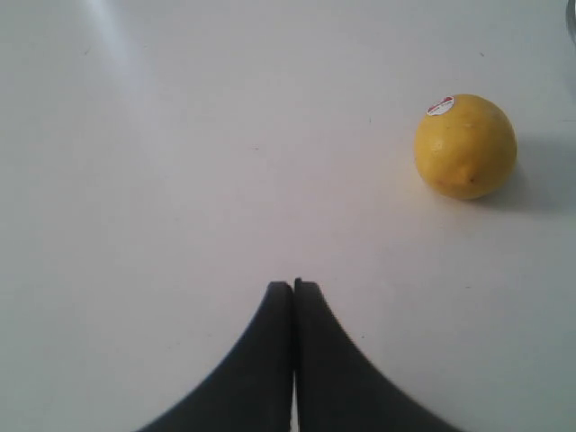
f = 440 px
Horizontal centring requires the red-and-white sticker to move toward the left.
To be in the horizontal centre of the wrist-camera image, the lemon would need to be nudged to the left.
